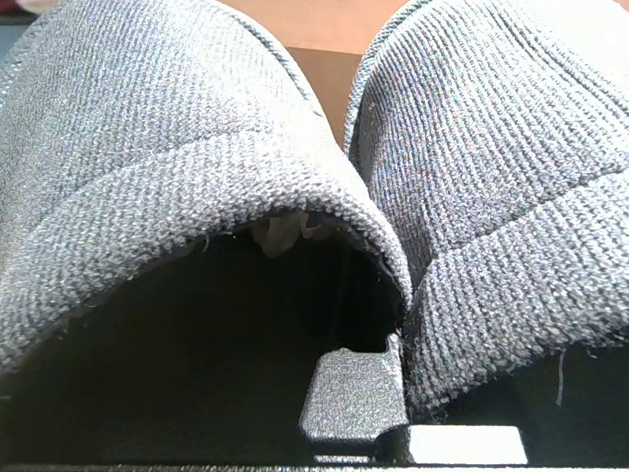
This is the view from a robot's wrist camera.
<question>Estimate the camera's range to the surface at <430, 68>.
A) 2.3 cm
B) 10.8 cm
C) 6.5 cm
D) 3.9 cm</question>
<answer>B)</answer>
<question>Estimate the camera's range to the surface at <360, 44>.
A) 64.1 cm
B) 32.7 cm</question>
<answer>A)</answer>
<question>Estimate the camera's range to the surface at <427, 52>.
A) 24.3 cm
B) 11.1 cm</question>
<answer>B)</answer>
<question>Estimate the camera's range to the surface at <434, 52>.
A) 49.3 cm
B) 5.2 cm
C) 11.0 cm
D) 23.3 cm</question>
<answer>C)</answer>
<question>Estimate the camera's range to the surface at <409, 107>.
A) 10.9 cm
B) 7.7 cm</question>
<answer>A)</answer>
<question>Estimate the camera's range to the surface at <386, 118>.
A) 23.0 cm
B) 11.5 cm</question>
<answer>B)</answer>
